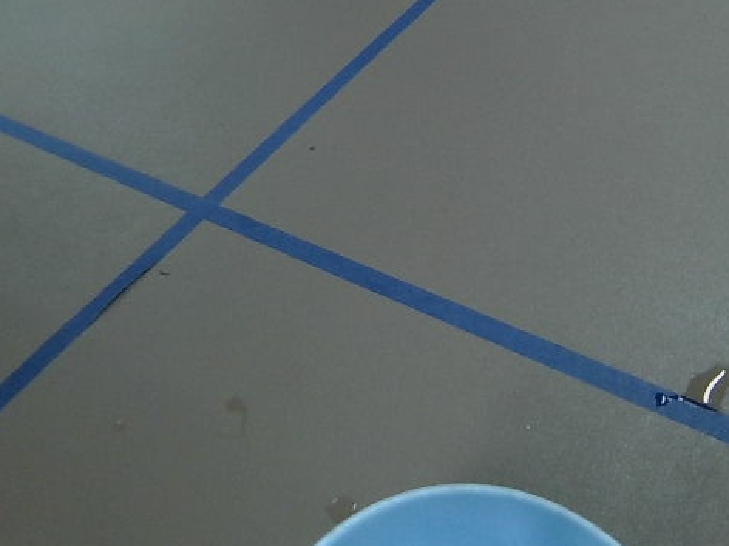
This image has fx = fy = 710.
### Is the surface at 697,171 more than 24 centimetres from where the picture was taken?
Yes.

### closer to camera: the surface at 371,168 or the surface at 339,542?
surface at 339,542

### Estimate the real-world distance between the surface at 230,347 and the surface at 339,542. In centimetres, please. Digits only.
14.6

